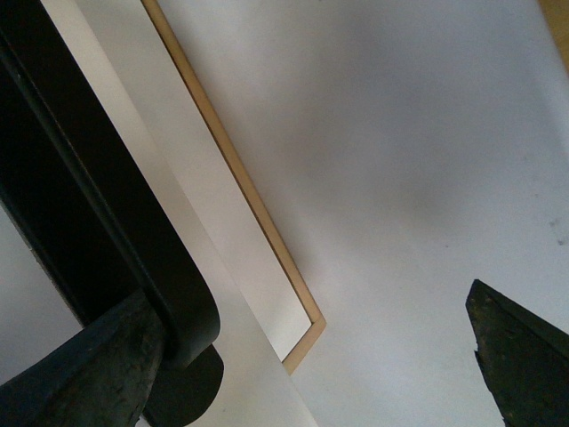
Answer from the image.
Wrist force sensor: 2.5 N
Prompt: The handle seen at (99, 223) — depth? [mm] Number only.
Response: 89

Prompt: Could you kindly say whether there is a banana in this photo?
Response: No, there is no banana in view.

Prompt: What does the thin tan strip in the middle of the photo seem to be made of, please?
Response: Wood or a wood-like material

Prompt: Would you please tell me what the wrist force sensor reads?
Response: The wrist force sensor reads 2.5 N.

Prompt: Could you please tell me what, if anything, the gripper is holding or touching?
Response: Its left finger appears to be up against a long black bar, but nothing is clearly held between the two fingers.

